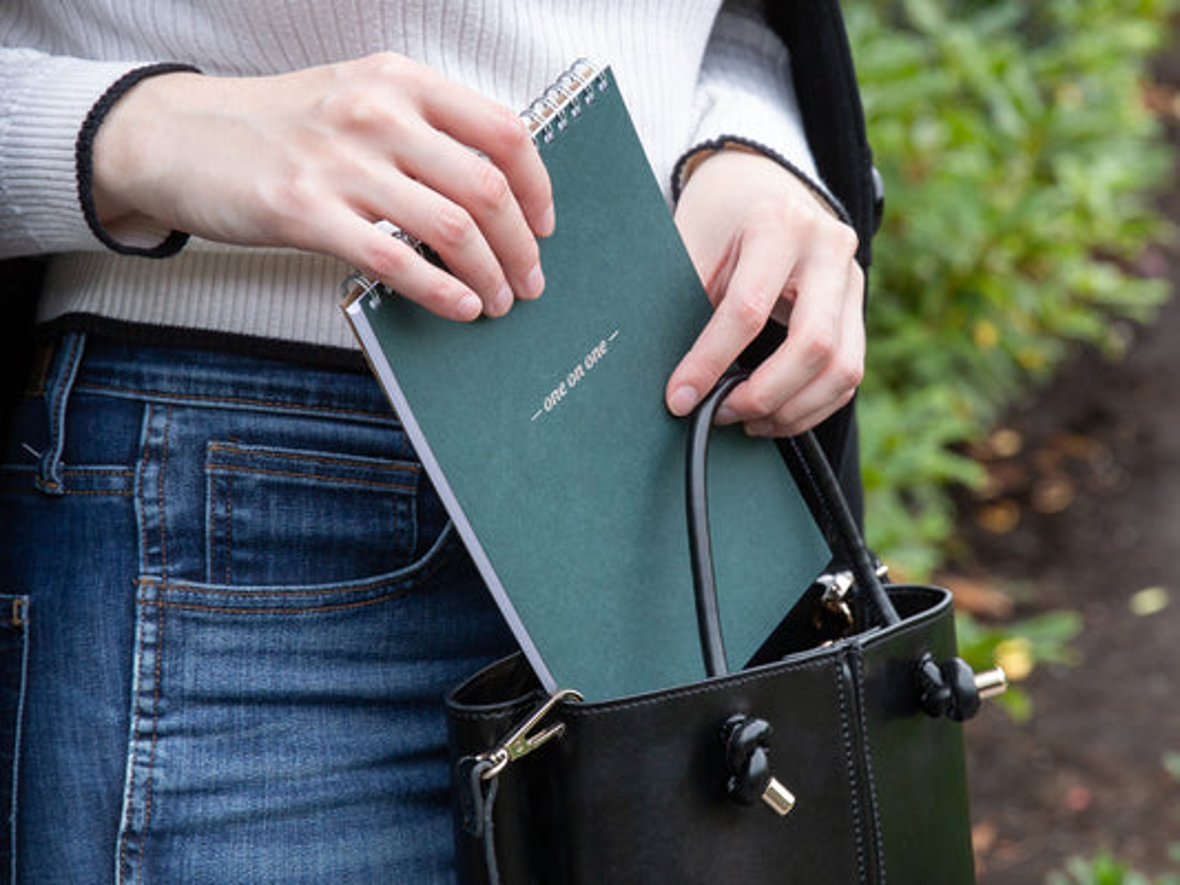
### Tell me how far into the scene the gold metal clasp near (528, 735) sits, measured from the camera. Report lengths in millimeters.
679

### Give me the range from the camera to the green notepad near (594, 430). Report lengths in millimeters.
707

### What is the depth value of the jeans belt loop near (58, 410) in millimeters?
760

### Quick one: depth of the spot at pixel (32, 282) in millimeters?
798

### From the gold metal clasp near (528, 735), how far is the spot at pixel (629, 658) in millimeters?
53

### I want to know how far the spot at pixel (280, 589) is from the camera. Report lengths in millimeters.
760

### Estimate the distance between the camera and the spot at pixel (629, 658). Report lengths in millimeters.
712

